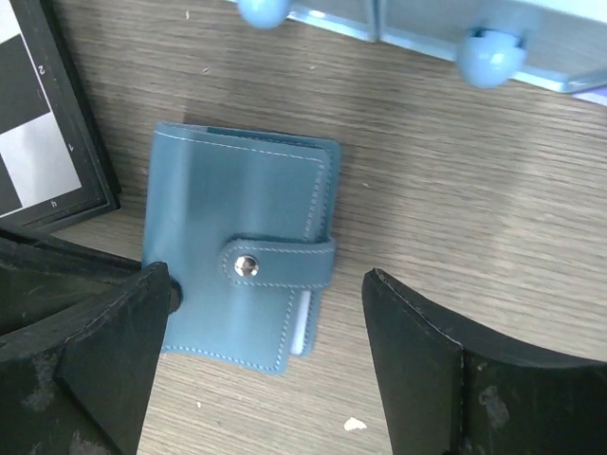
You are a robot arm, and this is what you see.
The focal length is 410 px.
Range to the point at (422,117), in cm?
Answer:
Around 17.2 centimetres.
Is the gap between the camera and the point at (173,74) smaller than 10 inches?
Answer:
Yep.
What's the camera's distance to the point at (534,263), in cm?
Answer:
Around 17.7 centimetres.
